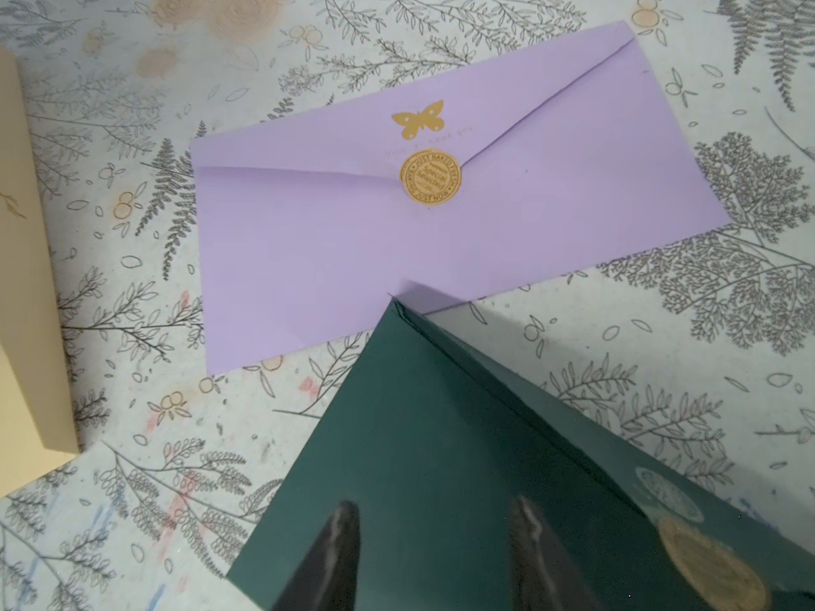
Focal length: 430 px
Horizontal and vertical move so the jaws point at the gold seal? In inches, please. Reply in plain English. Shift it 2.5 in right and 0.5 in down.
How far sideways, vertically and forward or back is the lilac envelope located at (423, 239) from the tool tip? In inches, please. Reply in plain English. Estimate: 0.2 in left, 0.7 in up and 4.4 in forward.
Is the fingertip distance to the dark green envelope located at (457, 460) shorter than 2 in? True or false? false
